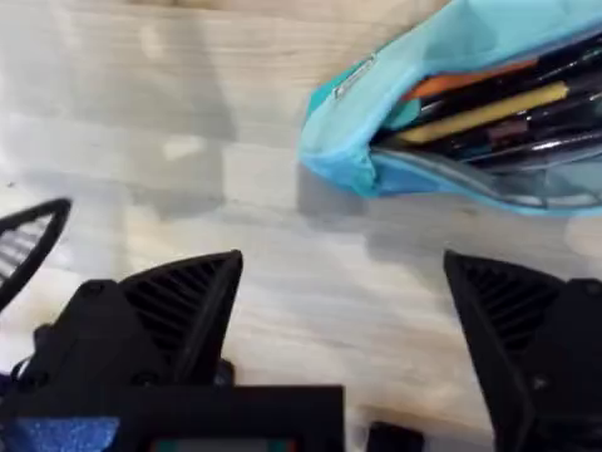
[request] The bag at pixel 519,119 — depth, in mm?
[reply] Depth: 264 mm.
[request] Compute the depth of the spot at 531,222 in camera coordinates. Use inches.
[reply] Maybe 12.4 in.
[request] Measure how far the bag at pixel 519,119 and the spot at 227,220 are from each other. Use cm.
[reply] About 23.0 cm apart.
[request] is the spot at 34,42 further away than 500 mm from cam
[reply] No.
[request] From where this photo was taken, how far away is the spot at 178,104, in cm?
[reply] The spot at 178,104 sits about 36.1 cm away.
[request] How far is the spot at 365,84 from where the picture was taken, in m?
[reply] It's roughly 0.258 m from the lens.
